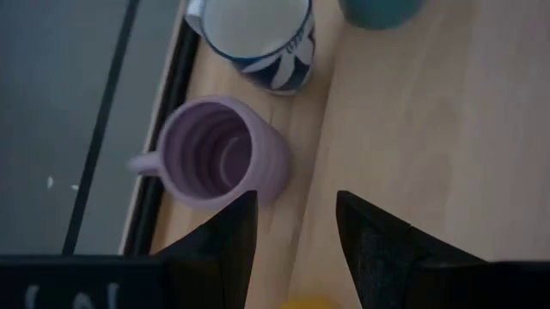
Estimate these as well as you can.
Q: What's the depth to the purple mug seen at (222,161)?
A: ~25.6 cm
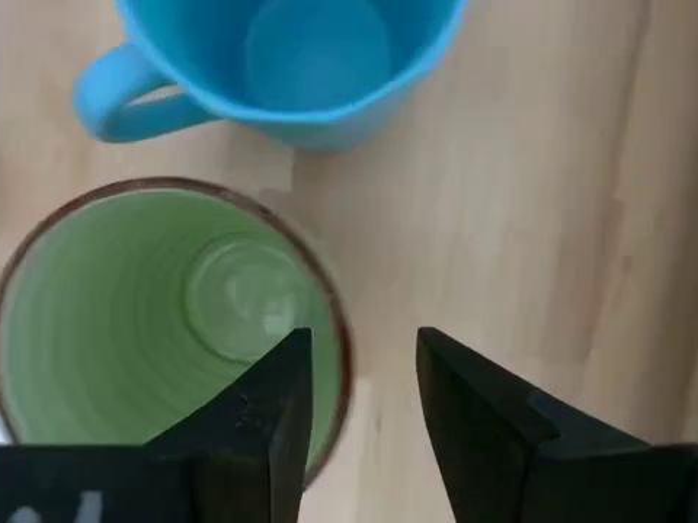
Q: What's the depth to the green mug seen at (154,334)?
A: ~17.6 cm
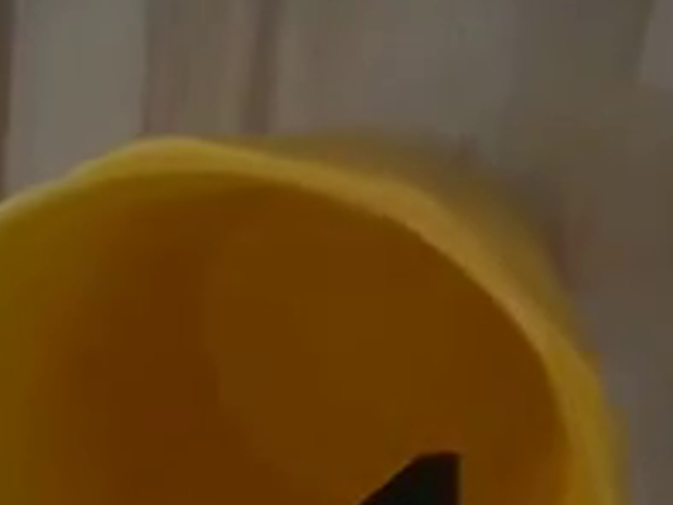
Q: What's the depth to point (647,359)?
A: ~18.2 cm
